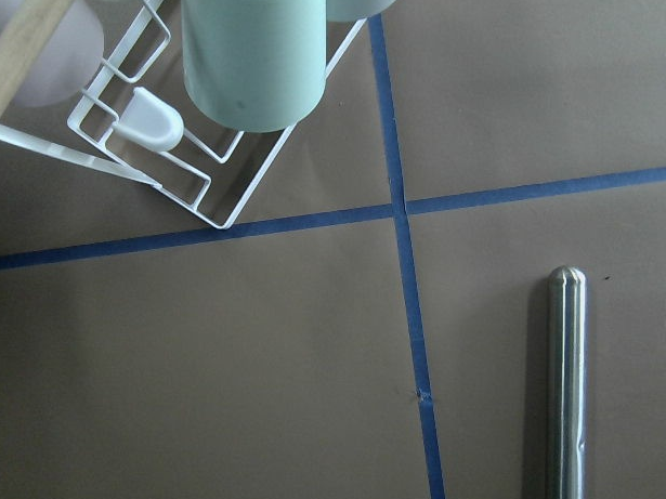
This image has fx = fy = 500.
Estimate the true distance between the metal muddler at 563,388 and pixel 557,152. [millimeters] Leave out the unit.

161

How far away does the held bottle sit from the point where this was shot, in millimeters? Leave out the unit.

Can't see any held bottle

Need to know how much deeper pixel 67,369 is than pixel 220,31. [millimeters] Leave out the unit.

146

What's the distance to pixel 233,250 from the camera position, in millimeters? Leave out the unit.

355

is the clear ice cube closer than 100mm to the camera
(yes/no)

Clear ice cube not found

